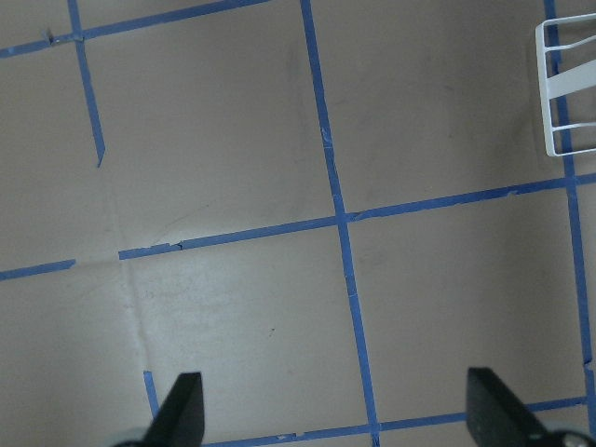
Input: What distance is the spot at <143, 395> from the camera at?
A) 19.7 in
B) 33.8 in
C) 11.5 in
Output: A
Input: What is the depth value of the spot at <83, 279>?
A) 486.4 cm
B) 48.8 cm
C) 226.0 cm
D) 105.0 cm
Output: B
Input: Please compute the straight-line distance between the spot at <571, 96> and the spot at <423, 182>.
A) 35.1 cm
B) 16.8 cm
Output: B
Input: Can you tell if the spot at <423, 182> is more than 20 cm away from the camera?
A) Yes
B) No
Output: A
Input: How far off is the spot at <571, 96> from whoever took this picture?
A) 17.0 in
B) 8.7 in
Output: A
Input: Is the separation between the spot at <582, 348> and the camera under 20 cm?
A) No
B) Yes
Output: A
